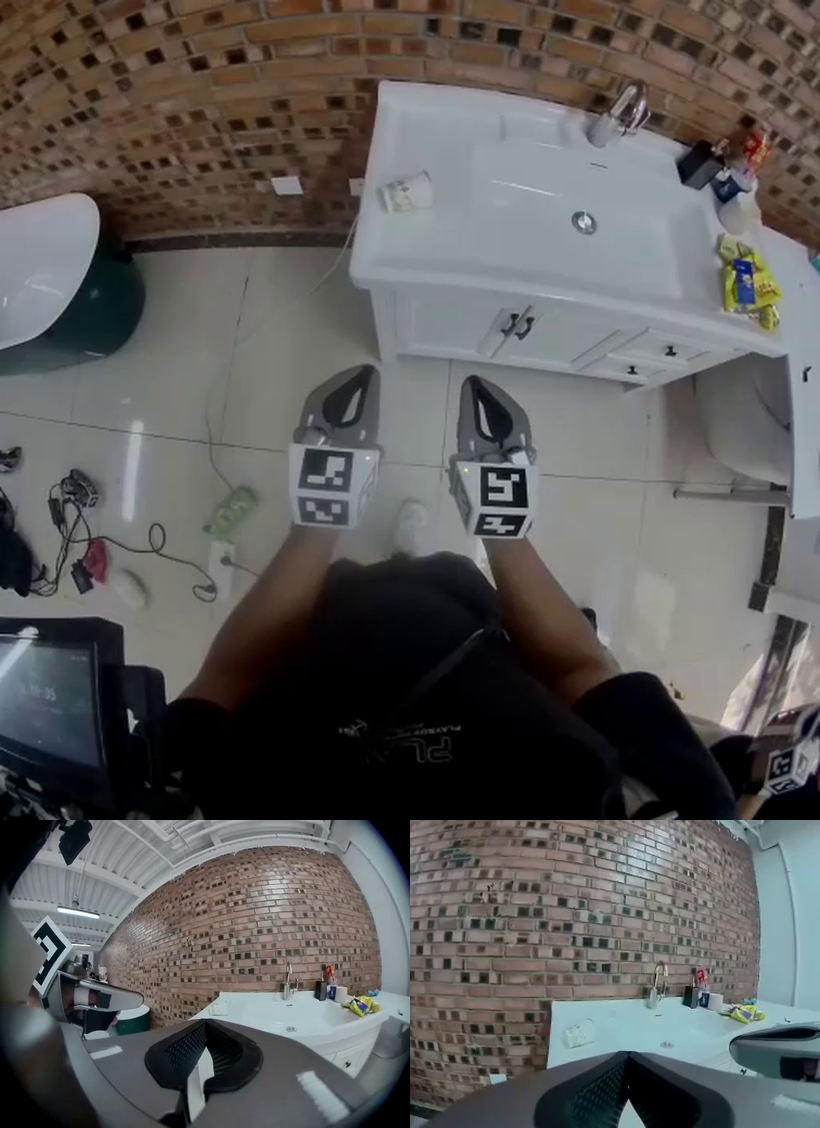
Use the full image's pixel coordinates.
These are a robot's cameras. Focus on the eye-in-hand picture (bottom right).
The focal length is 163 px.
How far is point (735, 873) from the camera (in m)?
1.25
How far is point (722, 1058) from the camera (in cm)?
49.8
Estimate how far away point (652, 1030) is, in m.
0.64
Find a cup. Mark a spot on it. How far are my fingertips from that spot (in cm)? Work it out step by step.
Where the fingertips would meet: at (638, 1046), depth ≈ 11.0 cm
Cup: at (576, 1034), depth ≈ 43.1 cm
Forward = object depth − fingertip depth = 43.1 − 11.0 = 32.1 cm
Right of the fingertips ≈ -14.8 cm
Down from the fingertips ≈ 12.3 cm
Total distance = √(forward² + right² + down²) = √(32.1² + (-14.8)² + 12.3²) = 37.4 cm
